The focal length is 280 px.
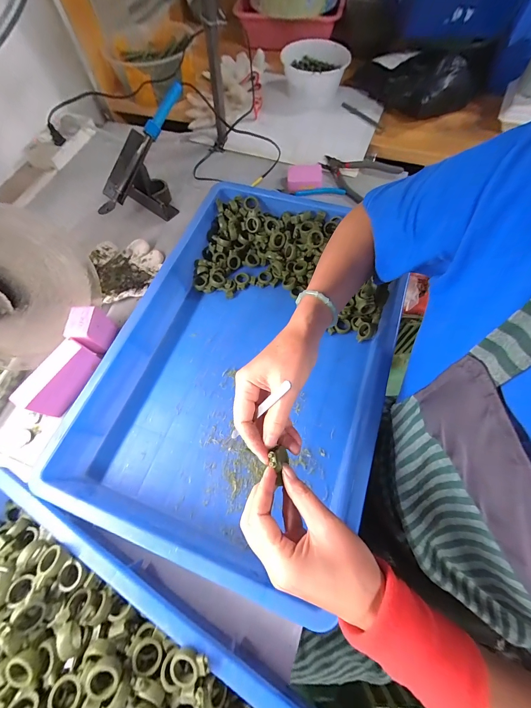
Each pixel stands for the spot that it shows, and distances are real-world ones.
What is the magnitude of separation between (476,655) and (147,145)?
83.0 cm

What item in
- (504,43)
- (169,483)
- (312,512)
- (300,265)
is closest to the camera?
(312,512)

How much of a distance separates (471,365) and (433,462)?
0.389 feet

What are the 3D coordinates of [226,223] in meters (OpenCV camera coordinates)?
(-0.071, -0.236, 0.510)

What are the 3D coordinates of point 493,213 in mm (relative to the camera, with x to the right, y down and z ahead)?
(171, -105, 210)

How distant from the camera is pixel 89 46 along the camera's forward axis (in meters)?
0.713

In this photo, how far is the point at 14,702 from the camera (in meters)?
0.245

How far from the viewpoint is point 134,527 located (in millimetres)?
308

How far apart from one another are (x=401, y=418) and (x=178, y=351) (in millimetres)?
347

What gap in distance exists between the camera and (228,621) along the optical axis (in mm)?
334

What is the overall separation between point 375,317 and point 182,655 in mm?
464

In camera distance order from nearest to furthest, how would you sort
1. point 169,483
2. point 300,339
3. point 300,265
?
point 300,339 → point 169,483 → point 300,265

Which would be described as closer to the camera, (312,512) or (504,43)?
(312,512)

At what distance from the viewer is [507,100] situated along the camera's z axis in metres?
0.651

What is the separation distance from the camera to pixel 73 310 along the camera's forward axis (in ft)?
1.438

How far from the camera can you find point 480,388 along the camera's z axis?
0.218 m

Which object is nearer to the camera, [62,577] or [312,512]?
[312,512]

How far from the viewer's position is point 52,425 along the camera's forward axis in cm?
43.5

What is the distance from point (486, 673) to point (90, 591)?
35.8 cm

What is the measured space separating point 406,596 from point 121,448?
37.8 centimetres

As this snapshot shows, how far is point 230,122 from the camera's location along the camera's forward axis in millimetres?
718

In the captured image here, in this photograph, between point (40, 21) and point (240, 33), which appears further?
point (240, 33)

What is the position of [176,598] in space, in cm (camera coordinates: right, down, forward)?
(-10.8, 29.6, 34.0)
